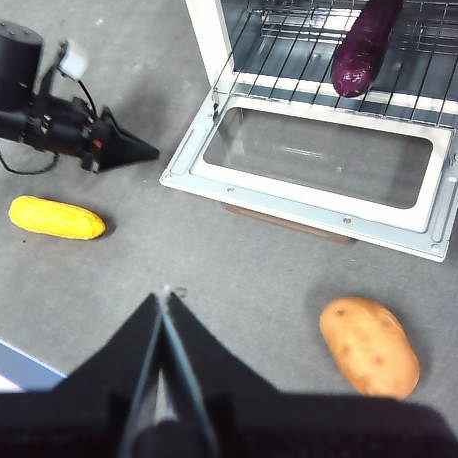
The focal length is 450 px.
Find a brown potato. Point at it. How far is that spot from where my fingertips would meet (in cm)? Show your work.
Where the fingertips would meet: at (163, 303), depth ≈ 13.4 cm
Brown potato: at (368, 346), depth ≈ 36.5 cm
Forward = object depth - fingertip depth = 36.5 - 13.4 = 23.1 cm
Right of the fingertips ≈ 16.5 cm
Down from the fingertips ≈ 7.9 cm
Distance = √(forward² + right² + down²) = √(23.1² + 16.5² + 7.9²) = 29.5 cm
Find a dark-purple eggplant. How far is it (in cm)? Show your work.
Position in the image: (371, 35)
Edges: (351, 27), (387, 42)
Size in pixels = √((387 - 351)² + (42 - 27)²) = 39 px
Real size ≈ 3.7 cm
Depth = focal length · real size / size in pixels = 450 · 3.7 / 39 = 42.7 cm
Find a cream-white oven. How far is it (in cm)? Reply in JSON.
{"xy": [196, 18], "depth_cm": 48.3}
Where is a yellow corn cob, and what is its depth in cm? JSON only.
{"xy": [57, 218], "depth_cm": 53.4}
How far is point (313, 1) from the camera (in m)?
0.571
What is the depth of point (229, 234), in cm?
50.8
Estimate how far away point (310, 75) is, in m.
0.524
